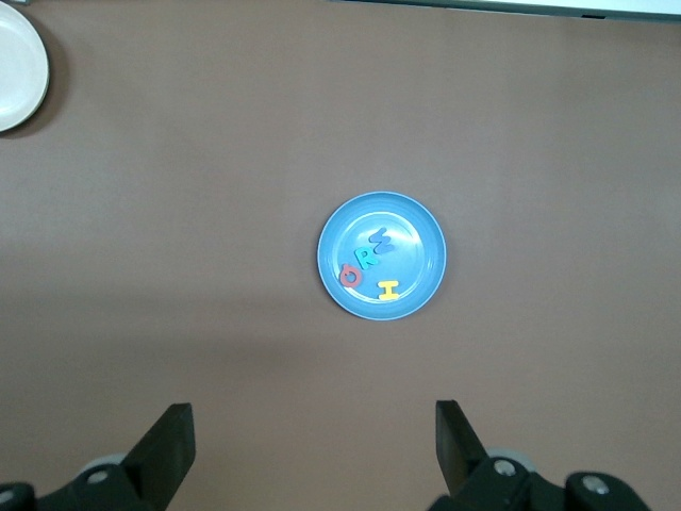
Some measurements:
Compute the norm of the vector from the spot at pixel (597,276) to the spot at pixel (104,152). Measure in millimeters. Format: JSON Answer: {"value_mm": 806}
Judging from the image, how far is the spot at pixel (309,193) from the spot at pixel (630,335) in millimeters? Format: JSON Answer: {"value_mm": 568}
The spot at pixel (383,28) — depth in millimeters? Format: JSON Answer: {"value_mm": 639}
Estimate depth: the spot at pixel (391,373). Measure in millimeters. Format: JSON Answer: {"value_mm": 658}
